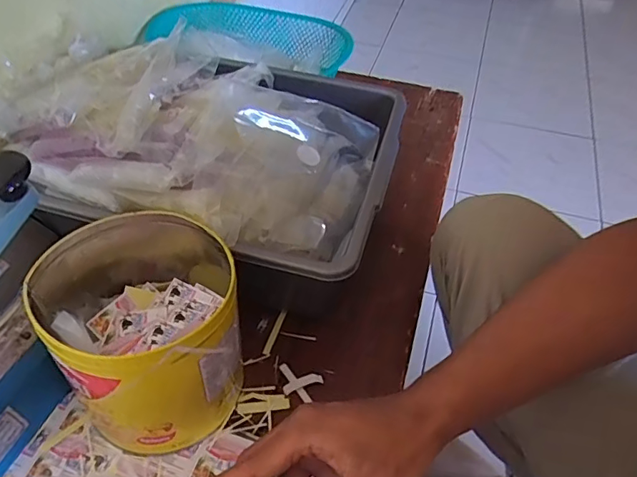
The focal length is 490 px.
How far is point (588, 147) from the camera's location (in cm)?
128.3

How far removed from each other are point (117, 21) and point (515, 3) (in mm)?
1519

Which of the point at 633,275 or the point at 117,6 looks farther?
the point at 117,6

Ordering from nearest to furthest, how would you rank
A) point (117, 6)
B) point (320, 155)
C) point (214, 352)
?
point (214, 352)
point (320, 155)
point (117, 6)

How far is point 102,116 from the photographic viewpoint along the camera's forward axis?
461mm

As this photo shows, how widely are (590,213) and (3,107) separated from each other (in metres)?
1.397

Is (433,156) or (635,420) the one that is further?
(433,156)

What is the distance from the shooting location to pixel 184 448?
1.418ft

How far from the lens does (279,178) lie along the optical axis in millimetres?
476

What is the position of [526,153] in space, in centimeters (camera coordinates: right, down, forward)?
(50.9, -20.9, 123.5)

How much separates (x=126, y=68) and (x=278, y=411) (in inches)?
15.36

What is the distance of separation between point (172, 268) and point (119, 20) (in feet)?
1.366

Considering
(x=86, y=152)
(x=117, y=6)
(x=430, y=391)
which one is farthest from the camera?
(x=117, y=6)

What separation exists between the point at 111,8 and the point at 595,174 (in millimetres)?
1249

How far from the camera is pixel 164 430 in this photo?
1.318 feet

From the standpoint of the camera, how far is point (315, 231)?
48.9 centimetres

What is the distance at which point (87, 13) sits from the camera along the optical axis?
64.0 cm

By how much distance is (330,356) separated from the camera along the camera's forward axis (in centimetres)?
50.4

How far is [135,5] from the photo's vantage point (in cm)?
72.5

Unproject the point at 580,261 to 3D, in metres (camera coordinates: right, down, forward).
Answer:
(0.195, 0.018, 0.375)

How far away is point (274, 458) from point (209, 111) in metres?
0.312

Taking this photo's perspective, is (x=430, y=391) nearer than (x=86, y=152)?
Yes

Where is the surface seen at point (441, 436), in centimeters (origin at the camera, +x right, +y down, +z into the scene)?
(7.8, 12.6, 31.5)
